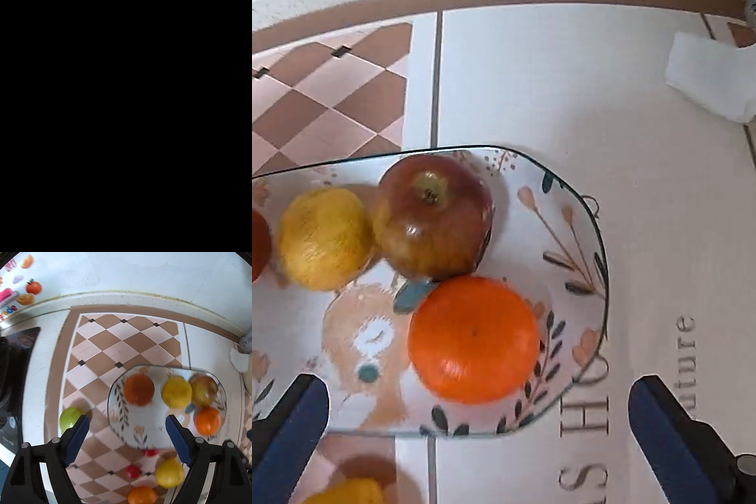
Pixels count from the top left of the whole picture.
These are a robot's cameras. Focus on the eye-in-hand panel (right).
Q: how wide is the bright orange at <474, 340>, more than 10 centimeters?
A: no
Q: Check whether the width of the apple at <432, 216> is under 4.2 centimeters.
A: no
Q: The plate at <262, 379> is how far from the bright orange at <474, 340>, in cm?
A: 15.3
